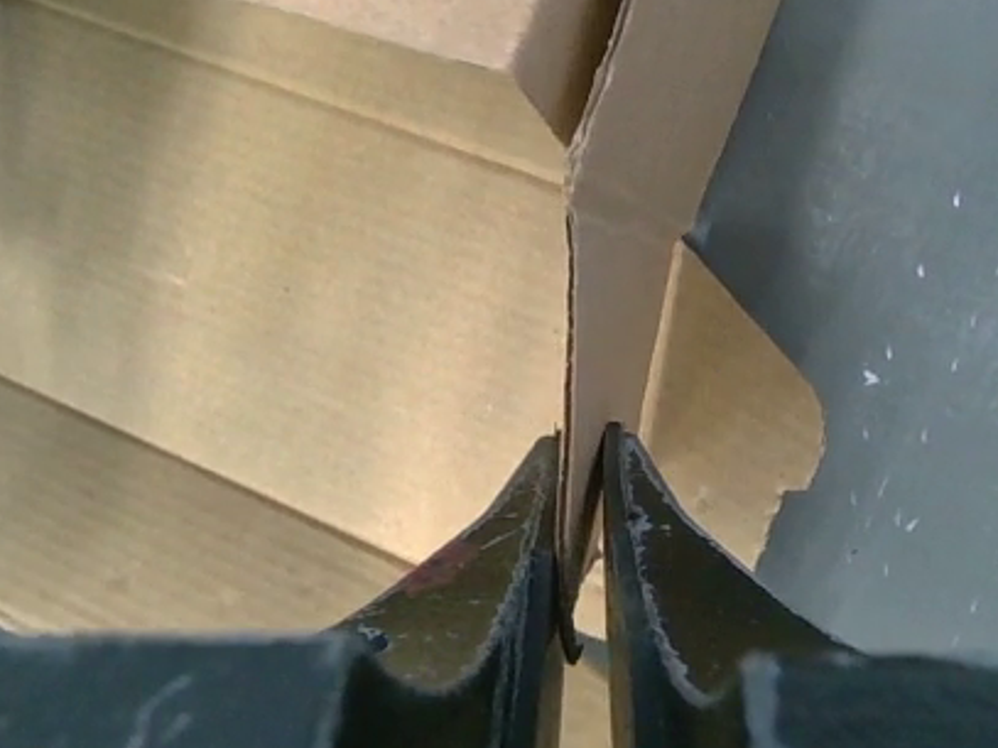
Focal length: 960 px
the box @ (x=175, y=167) left-right relation to gripper ... Left
fingertips to the box along approach axis ... 3.3 in
